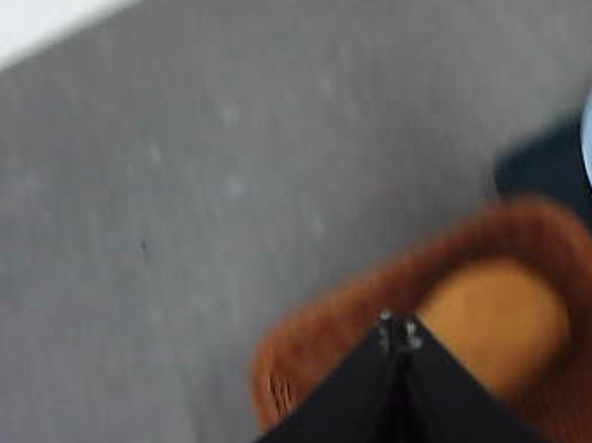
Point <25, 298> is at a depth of 0.610 m.
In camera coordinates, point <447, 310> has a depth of 0.396 m.
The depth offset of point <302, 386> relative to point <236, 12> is -0.259 m.
